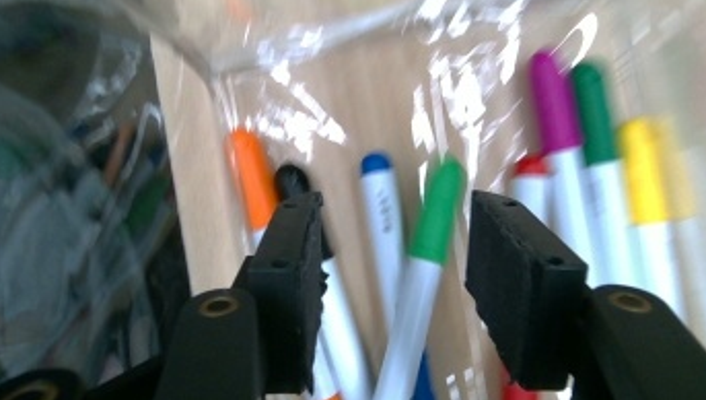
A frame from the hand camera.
Find the distance between the surface at (665, 52) and the camera. A rough figure will do.
21 cm

Find the distance between the surface at (157, 11) and the camera. A rough figure will do.
22 cm

Find the distance between the surface at (437, 143) and the camera. A rough figure will do.
21 cm

Find the distance between the surface at (676, 297) and the camera. A rough figure will do.
19 cm

Find the distance between the surface at (233, 91) and the camera. A rough figure will do.
21 cm

Find the distance between the surface at (558, 91) and the camera. A rough figure will do.
19 cm

Report the depth value at the surface at (534, 308). A rough figure will do.
7 cm

Tell me how far it is between the surface at (558, 91) and the surface at (437, 143). A rough figure will do.
6 cm

